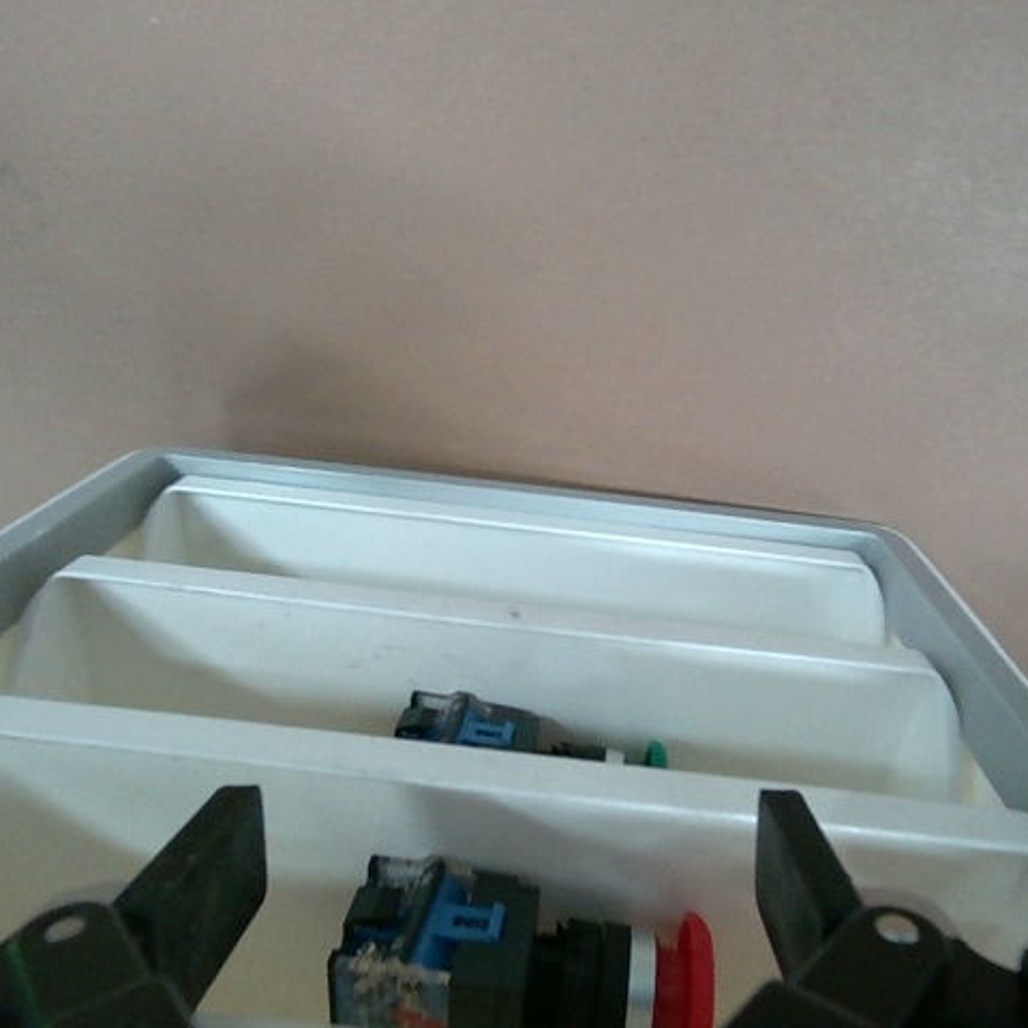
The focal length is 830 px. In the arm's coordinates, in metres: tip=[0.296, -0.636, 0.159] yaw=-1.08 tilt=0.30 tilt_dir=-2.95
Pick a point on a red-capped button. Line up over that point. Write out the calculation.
Red-capped button: pixel (517, 966)
Where the gripper would land: (519, 807)
Error right in the image ≈ 0.001 m
Error up in the image ≈ -0.026 m
Image right, in the arm's axes = (cos(yaw), sin(yaw)) = (cos(-1.08), sin(-1.08)) = (0.471, -0.882)
Image up, in the arm's axes = (-sin(yaw), cos(yaw)) = (0.882, 0.471)
Move = error right × image right + error up × image up = 0.001 × (0.471, -0.882) + (-0.026) × (0.882, 0.471) = (-0.022, -0.013) m
Target = tip + move = (0.296, -0.636) + (-0.022, -0.013) = (0.274, -0.649) m
Distance to move = √((-0.022)² + (-0.013)²) = 0.026 m
Lined up before the move (within 0.02 m)? 0.026 ≥ 0.02, so no
